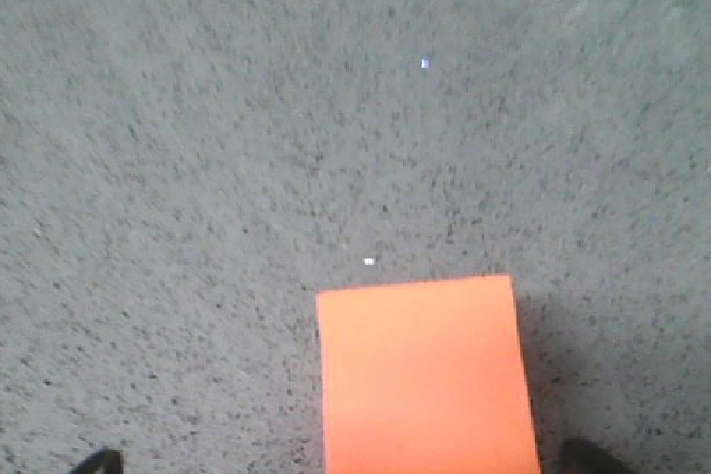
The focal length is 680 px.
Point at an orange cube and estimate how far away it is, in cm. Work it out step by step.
Position in the image: (428, 414)
Edge pixels: (324, 408), (526, 390)
Span in pixels = sqrt((526 - 324)**2 + (408 - 390)**2) = 203 px
Actual span ~ 5.7 cm
Depth = focal length * actual span / span in pixels = 680 * 5.7 / 203 = 19.1 cm
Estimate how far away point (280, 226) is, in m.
0.292
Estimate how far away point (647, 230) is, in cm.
27.8
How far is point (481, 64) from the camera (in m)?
0.319
